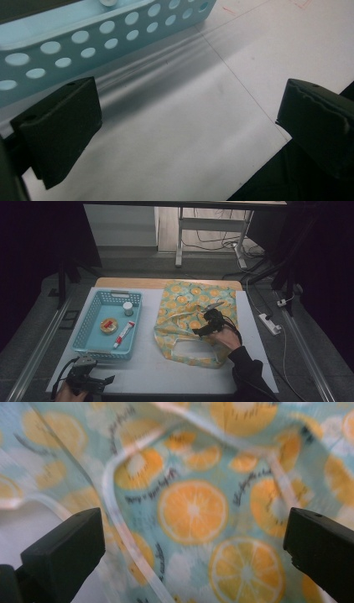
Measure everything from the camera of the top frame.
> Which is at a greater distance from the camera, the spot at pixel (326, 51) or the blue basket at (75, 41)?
spot at pixel (326, 51)
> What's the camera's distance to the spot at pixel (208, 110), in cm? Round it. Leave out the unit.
13
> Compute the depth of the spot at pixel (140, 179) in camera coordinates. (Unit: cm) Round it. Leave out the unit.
11
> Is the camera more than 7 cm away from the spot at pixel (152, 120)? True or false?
True.
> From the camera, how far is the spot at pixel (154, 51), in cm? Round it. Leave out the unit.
14
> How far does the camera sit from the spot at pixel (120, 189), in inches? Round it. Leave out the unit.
4
